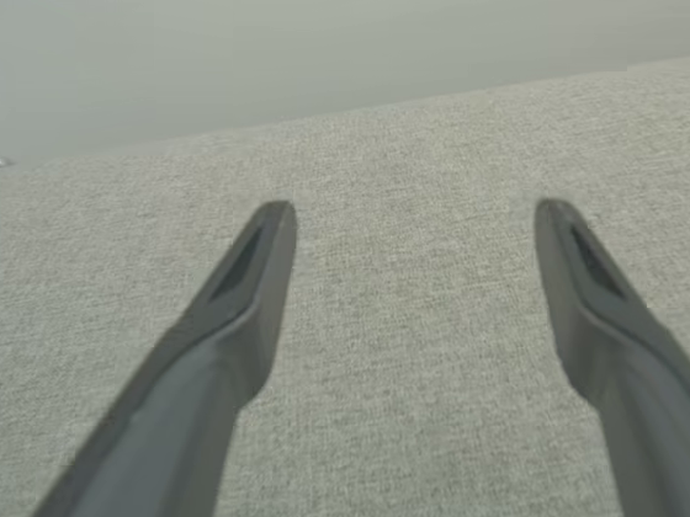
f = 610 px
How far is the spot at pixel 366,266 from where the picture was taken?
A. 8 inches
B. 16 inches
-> A
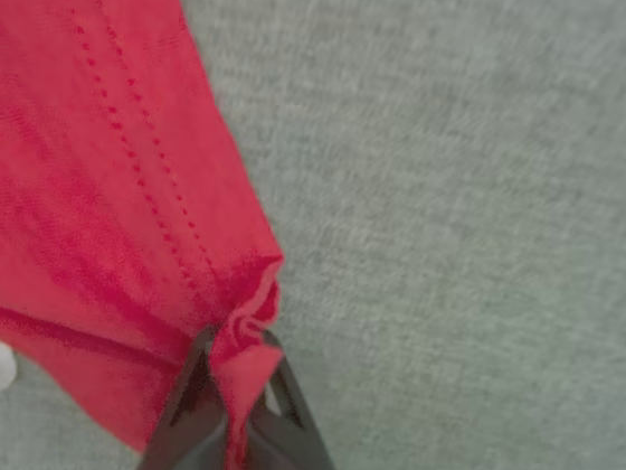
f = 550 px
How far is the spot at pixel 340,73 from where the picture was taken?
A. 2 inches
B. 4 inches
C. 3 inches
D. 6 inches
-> B
